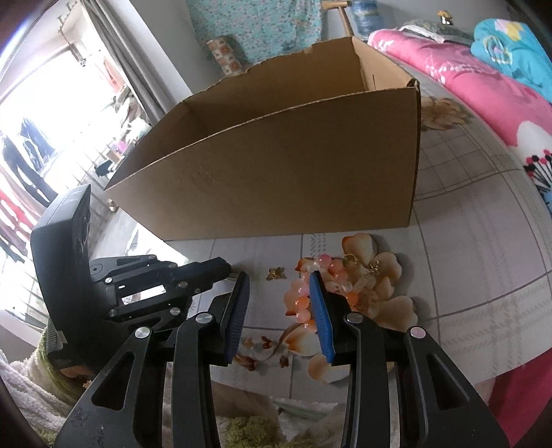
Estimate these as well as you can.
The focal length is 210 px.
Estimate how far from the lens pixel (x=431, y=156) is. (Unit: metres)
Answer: 0.165 metres
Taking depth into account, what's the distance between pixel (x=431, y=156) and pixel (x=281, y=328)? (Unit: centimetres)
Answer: 20.9 centimetres
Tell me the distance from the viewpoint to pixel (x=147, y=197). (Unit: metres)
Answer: 0.169 metres
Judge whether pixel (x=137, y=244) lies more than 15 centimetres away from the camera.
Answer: yes
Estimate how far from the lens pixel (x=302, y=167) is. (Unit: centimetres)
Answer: 11.4 centimetres
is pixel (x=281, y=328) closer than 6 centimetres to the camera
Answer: no
